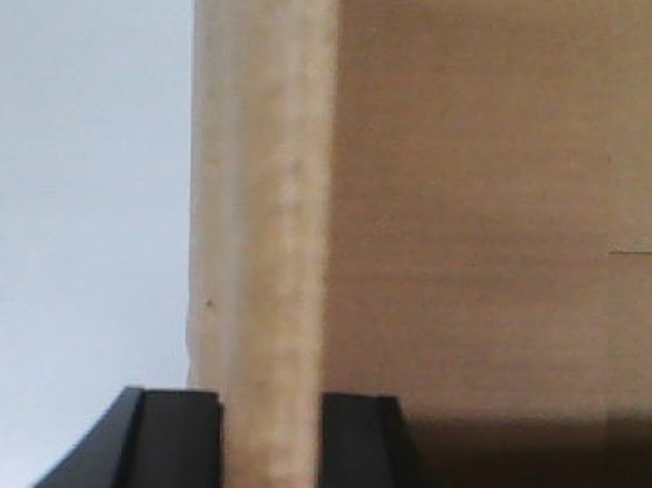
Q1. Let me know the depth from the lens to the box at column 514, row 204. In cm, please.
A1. Close to 34.0 centimetres.

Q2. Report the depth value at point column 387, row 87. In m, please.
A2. Approximately 0.341 metres.

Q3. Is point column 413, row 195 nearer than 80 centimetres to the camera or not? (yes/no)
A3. Yes.

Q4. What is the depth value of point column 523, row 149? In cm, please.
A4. It's about 34.5 centimetres away.

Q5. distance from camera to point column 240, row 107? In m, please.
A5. Roughly 0.095 metres.

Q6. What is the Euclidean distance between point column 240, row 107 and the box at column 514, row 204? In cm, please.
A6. I get 25.7 centimetres.

